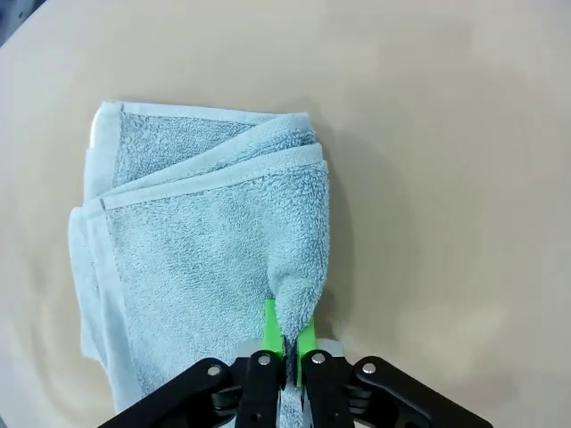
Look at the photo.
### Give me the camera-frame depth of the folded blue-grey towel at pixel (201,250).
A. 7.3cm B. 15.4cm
B.

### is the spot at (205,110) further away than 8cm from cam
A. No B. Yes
B.

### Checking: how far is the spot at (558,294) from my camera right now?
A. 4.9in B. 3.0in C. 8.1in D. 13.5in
A.

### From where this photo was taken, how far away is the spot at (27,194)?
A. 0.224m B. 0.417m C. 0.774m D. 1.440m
A.

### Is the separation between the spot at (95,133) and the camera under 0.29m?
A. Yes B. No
A.

